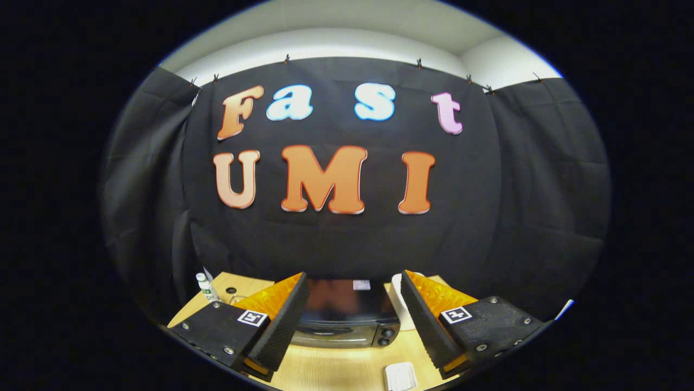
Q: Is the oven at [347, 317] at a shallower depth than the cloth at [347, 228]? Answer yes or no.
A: yes
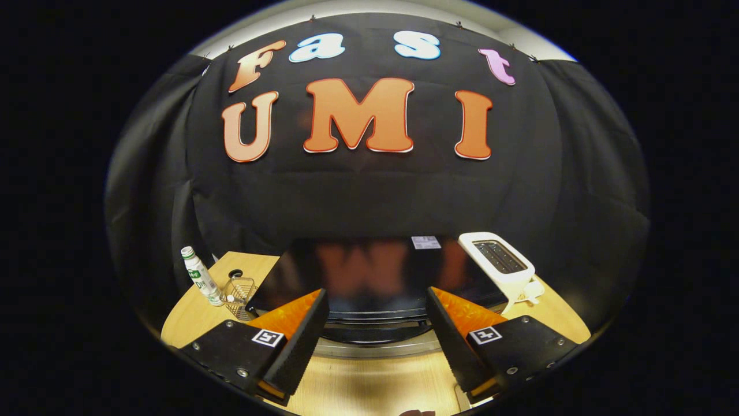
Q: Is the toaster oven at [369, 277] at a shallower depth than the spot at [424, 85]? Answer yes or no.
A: yes
